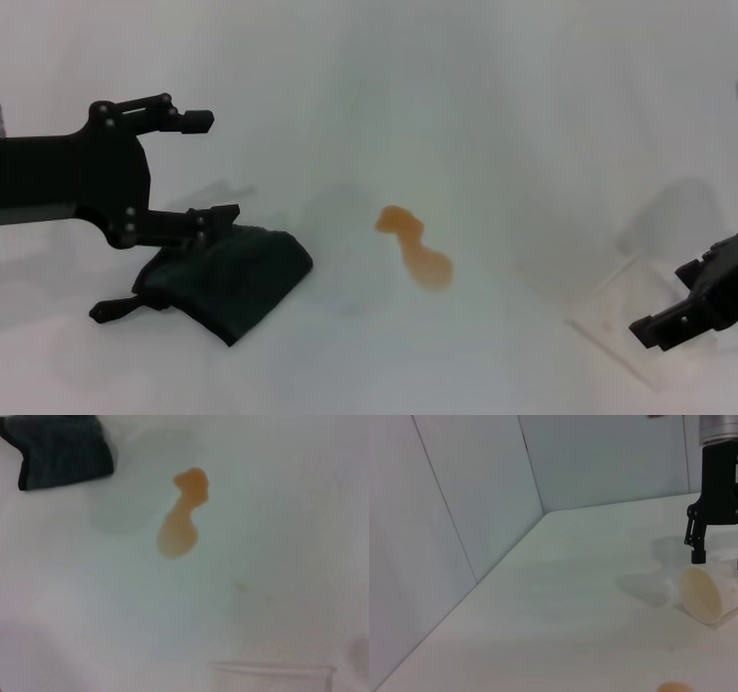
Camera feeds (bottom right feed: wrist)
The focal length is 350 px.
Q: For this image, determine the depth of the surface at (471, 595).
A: 0.652 m
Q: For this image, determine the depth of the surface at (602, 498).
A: 0.919 m
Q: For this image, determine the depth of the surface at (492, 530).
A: 0.747 m
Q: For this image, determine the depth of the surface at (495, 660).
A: 0.465 m
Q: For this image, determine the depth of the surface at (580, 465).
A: 0.889 m
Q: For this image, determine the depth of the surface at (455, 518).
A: 0.639 m
